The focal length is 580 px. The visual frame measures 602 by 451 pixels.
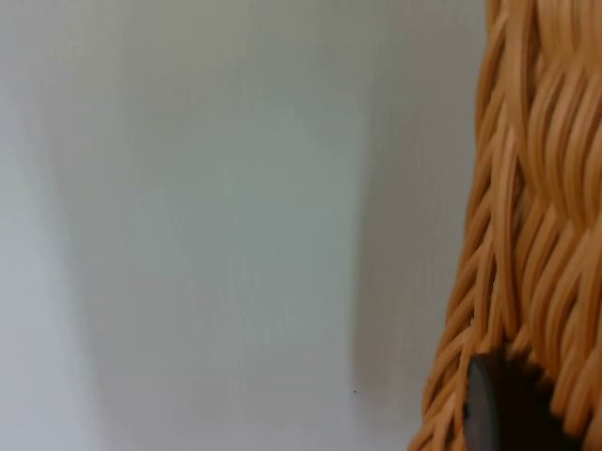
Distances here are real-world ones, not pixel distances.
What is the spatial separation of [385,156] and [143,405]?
0.140m

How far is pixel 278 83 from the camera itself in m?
0.207

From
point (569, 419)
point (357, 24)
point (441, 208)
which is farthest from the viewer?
point (441, 208)

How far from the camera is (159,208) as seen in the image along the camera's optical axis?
0.668 ft

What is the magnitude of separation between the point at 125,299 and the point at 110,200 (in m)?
0.038

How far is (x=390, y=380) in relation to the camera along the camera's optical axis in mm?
290

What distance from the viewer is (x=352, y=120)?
0.227 m

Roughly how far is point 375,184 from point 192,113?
0.278 feet

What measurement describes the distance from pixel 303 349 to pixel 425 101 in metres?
0.119

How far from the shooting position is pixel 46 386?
0.682 ft

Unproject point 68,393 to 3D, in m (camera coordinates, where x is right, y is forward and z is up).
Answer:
(-0.086, 0.213, -0.058)

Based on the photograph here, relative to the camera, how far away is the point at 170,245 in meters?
0.211

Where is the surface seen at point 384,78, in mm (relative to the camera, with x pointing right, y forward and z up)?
(31, 227, 62)

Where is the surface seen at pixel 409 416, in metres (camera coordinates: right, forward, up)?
(0.056, 0.307, -0.096)

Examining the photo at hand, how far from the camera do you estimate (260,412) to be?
0.847ft

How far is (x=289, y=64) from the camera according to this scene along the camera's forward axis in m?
0.207

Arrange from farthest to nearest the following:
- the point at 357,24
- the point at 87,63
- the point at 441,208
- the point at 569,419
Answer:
1. the point at 441,208
2. the point at 357,24
3. the point at 87,63
4. the point at 569,419

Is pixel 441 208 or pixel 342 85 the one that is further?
pixel 441 208

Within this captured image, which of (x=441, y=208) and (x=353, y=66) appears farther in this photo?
(x=441, y=208)

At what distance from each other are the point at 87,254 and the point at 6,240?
2.5 centimetres

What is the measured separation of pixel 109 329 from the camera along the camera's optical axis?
0.211m

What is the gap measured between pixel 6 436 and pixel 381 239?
16.4 centimetres

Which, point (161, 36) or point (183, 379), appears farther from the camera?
point (183, 379)
